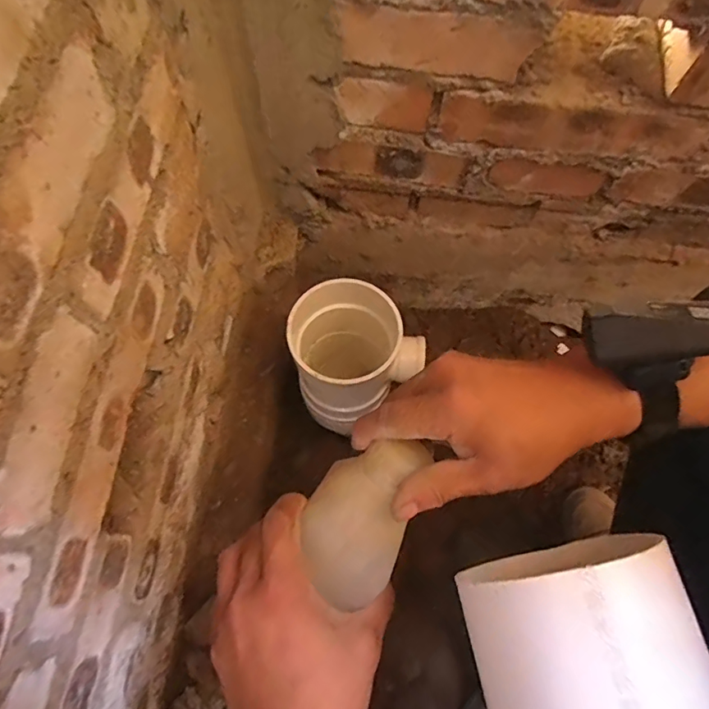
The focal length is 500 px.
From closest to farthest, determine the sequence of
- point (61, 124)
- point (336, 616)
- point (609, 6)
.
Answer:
point (61, 124), point (336, 616), point (609, 6)

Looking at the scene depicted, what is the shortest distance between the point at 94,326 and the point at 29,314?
0.194 ft

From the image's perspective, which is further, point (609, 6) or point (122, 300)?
point (609, 6)

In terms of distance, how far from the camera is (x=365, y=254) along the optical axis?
65.4cm

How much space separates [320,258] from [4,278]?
48.2cm

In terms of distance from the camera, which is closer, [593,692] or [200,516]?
[593,692]

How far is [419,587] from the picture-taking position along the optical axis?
26.12 inches

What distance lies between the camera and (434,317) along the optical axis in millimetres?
753

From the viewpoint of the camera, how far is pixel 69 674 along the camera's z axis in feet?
0.98

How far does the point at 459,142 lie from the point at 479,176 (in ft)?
0.18

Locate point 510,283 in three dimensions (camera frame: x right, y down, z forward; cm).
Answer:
(21.2, -9.7, 68.2)

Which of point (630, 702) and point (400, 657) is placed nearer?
point (630, 702)

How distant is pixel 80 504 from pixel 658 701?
30.5 centimetres

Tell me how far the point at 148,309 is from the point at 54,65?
0.16m

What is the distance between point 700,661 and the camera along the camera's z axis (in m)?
0.23

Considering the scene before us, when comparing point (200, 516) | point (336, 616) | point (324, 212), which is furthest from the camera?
point (324, 212)

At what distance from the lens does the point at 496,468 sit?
0.29m

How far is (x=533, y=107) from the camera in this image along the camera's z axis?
431 mm

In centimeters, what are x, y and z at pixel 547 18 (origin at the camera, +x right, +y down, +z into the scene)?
(13.9, -24.1, 35.9)

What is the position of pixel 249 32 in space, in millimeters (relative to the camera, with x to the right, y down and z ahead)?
(-83, -256, 398)

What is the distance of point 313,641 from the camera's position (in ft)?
0.93

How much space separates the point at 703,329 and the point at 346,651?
0.26 m

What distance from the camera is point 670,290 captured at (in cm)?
65.5
